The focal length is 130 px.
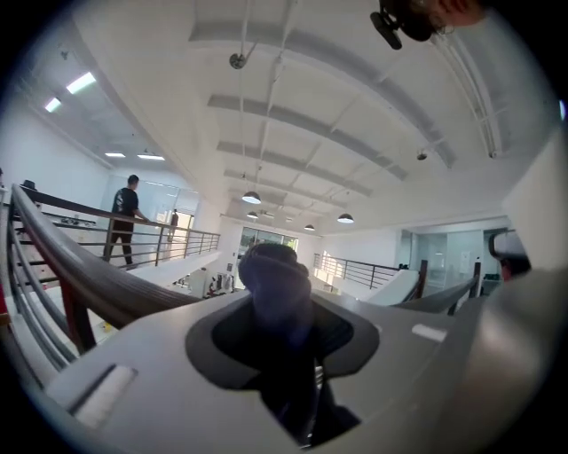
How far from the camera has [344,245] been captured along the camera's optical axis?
462.8 cm

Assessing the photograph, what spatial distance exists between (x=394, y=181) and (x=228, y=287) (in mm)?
6798

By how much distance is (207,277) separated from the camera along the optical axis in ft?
16.705

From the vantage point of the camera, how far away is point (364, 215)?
371.2 cm

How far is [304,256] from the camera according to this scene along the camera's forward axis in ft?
20.534

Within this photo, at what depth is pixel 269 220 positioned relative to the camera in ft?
19.573

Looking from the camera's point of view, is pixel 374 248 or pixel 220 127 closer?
pixel 220 127

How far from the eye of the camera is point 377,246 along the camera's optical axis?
10.710 ft

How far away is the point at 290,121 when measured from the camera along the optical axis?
1845 mm

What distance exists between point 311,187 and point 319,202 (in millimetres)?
961

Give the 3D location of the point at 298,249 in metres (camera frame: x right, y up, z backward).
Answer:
(0.777, -1.003, -6.216)

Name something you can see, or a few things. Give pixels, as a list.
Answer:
- bunched cloth (272, 271)
- person (123, 225)
- rail (80, 265)

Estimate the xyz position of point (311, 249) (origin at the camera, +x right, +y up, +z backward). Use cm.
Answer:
(139.8, -102.9, -633.2)

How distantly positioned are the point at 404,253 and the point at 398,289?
2.075 meters

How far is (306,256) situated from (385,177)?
4.633 metres

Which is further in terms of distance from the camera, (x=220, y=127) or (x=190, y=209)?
(x=190, y=209)

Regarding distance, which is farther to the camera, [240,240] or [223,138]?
[240,240]

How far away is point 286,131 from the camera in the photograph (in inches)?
86.85
